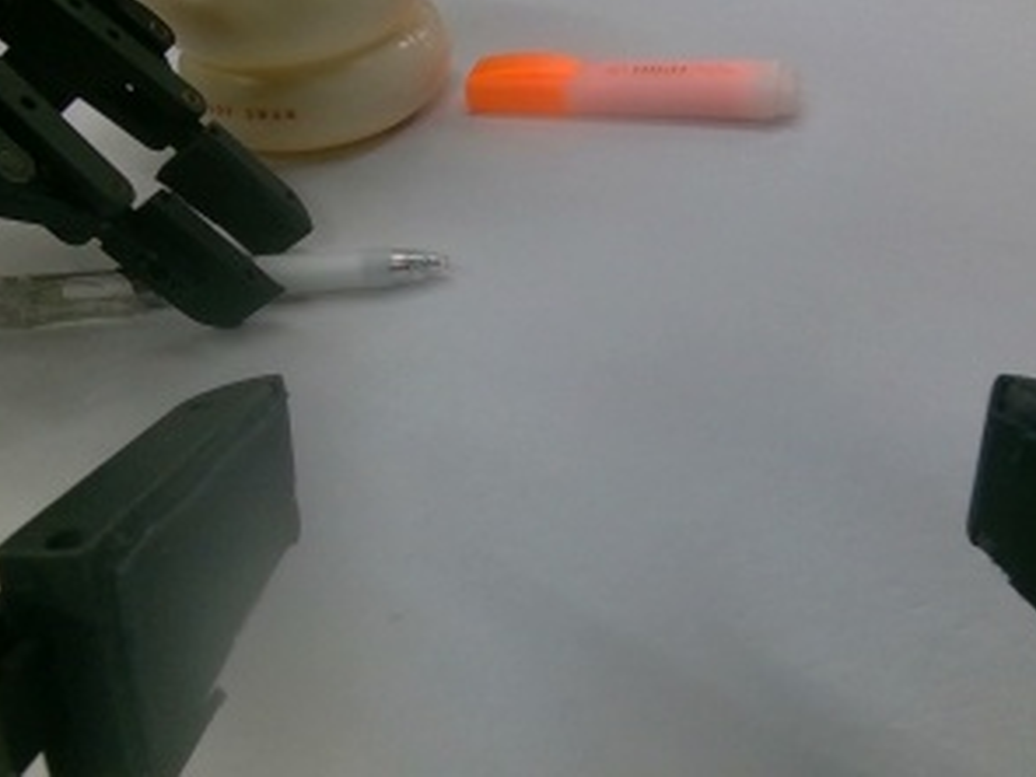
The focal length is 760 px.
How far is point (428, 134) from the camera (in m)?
0.281
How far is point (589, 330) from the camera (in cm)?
19.8
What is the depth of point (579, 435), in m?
0.173
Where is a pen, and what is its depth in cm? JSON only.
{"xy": [40, 299], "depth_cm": 21.6}
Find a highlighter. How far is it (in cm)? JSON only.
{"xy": [519, 85], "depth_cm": 27.8}
